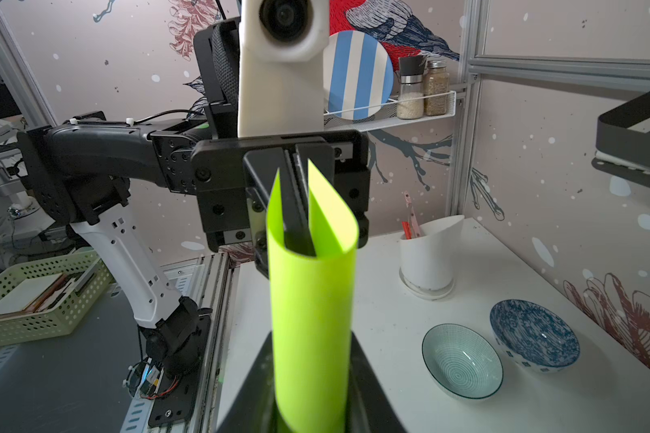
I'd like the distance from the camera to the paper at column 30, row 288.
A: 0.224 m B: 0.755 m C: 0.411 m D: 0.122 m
B: 0.755 m
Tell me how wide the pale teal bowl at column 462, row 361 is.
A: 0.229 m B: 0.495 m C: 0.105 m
C: 0.105 m
